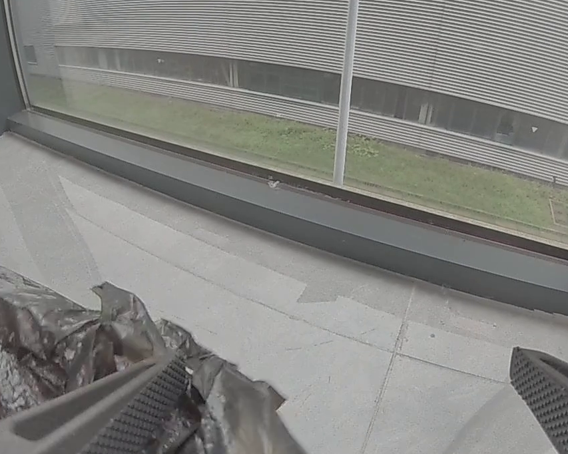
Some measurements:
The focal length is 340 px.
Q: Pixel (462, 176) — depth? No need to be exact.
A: 0.43 metres
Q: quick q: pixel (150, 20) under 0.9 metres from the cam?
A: yes
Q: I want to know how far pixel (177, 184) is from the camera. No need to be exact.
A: 0.59 metres
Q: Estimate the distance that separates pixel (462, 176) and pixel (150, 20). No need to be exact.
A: 0.57 metres
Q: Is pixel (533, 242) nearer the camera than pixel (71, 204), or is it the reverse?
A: pixel (533, 242)
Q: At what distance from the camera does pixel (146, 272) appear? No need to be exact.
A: 0.48 metres
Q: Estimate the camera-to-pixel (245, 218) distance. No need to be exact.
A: 0.54 metres
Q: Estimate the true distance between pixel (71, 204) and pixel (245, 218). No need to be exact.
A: 0.35 metres
